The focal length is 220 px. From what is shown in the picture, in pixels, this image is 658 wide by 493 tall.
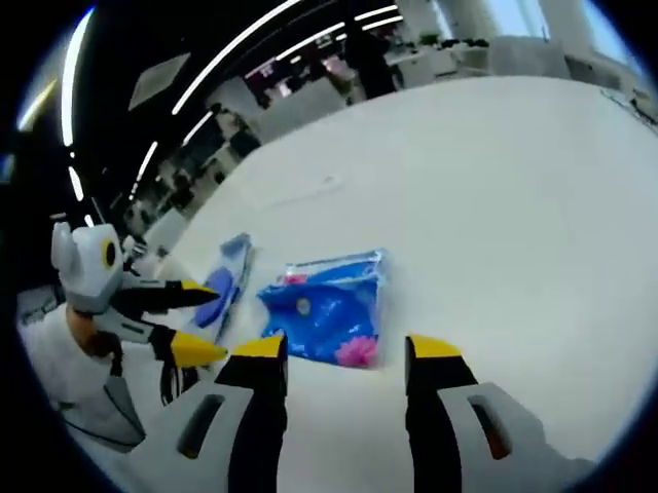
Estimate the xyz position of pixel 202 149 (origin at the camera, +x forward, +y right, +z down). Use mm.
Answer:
(3573, -2897, -1896)

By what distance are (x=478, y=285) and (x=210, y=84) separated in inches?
203.05

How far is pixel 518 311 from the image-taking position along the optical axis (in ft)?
0.390

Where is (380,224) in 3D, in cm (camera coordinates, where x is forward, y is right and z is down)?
(24.9, 4.6, -1.9)

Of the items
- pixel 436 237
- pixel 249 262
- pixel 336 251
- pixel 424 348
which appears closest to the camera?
pixel 424 348

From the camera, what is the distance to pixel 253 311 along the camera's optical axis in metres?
0.248

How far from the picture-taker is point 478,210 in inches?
7.74

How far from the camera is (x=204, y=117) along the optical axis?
3348mm

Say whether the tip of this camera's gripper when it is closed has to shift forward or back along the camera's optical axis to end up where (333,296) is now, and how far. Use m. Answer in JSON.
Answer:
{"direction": "forward", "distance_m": 0.057}

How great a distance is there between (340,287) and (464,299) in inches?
4.09

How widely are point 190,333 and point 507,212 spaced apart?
450mm

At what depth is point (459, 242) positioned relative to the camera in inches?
7.31

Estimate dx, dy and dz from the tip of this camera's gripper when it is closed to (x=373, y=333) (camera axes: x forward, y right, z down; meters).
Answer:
(0.029, 0.014, 0.016)

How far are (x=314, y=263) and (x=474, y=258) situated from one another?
174 millimetres

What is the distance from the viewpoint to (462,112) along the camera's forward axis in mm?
358

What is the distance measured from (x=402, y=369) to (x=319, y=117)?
1049 millimetres

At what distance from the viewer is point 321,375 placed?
16.0 cm

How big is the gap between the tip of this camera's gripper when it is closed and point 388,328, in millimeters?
50

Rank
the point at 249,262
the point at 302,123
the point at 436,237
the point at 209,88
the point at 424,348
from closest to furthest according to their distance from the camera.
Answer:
the point at 424,348 < the point at 436,237 < the point at 249,262 < the point at 302,123 < the point at 209,88

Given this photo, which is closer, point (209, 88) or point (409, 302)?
point (409, 302)

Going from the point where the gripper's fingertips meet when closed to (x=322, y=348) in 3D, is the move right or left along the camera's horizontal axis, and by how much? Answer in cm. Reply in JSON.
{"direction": "left", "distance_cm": 2.7}

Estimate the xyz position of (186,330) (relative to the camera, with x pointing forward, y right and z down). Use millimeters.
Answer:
(261, -247, 144)

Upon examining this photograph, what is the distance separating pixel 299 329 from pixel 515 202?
26.0 centimetres

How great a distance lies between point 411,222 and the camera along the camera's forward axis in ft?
0.755

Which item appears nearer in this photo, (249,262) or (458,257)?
(458,257)

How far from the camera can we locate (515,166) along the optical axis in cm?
20.5
